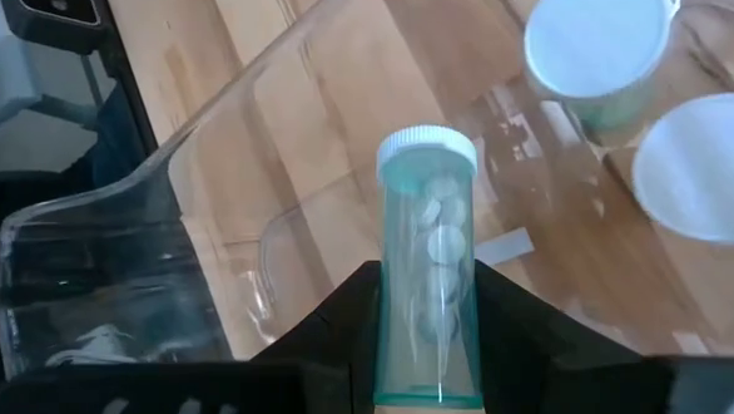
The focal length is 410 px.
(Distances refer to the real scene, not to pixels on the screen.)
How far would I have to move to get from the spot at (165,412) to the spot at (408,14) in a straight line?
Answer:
I get 176 mm.
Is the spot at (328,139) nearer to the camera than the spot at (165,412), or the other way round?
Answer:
The spot at (165,412) is closer to the camera.
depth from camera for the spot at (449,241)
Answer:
It's 88 mm away.
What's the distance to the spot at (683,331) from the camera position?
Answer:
I'd estimate 124 mm.
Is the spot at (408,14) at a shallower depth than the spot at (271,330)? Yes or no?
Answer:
yes
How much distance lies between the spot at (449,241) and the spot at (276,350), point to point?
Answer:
approx 43 mm
